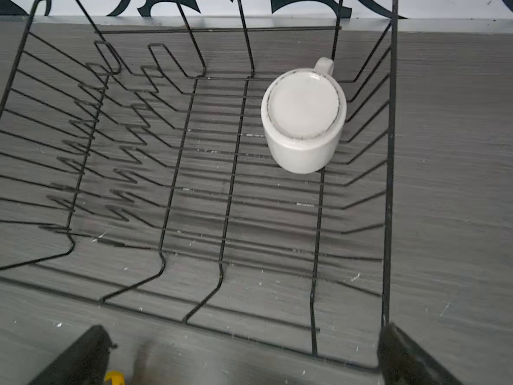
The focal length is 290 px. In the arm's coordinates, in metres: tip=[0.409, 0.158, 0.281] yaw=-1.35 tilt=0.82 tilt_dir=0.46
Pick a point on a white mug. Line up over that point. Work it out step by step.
White mug: pixel (305, 103)
Going straight down, the gripper lands at: (299, 294)
Offset right in the picture: about 0.025 m
Offset up in the picture: about 0.166 m
Picture right, in the arm's axes = (cos(yaw), sin(yaw)) = (cos(-1.35), sin(-1.35)) = (0.219, -0.976)
Picture up, in the arm's axes = (-sin(yaw), cos(yaw)) = (0.976, 0.219)
Move = offset right * picture right + offset up * picture up = 0.025 * (0.219, -0.976) + 0.166 * (0.976, 0.219) = (0.167, 0.012) m
Target = tip + move = (0.409, 0.158) + (0.167, 0.012) = (0.576, 0.170) m
Length of the move = sqrt(0.167^2 + 0.012^2) = 0.167 m
Lined up to begin with (within 0.02 m)? 0.167 >= 0.02, so no
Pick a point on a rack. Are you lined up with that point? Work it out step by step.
Rack: pixel (134, 203)
Going straight down, the gripper lands at: (299, 294)
Offset right in the picture: about -0.220 m
Offset up in the picture: about 0.112 m
Picture right, in the arm's axes = (cos(yaw), sin(yaw)) = (cos(-1.35), sin(-1.35)) = (0.219, -0.976)
Picture up, in the arm's axes = (-sin(yaw), cos(yaw)) = (0.976, 0.219)
Move = offset right * picture right + offset up * picture up = -0.220 * (0.219, -0.976) + 0.112 * (0.976, 0.219) = (0.061, 0.239) m
Target = tip + move = (0.409, 0.158) + (0.061, 0.239) = (0.470, 0.397) m
Length of the move = sqrt(0.061^2 + 0.239^2) = 0.247 m
Lined up (within 0.02 m)? 0.247 >= 0.02, so no
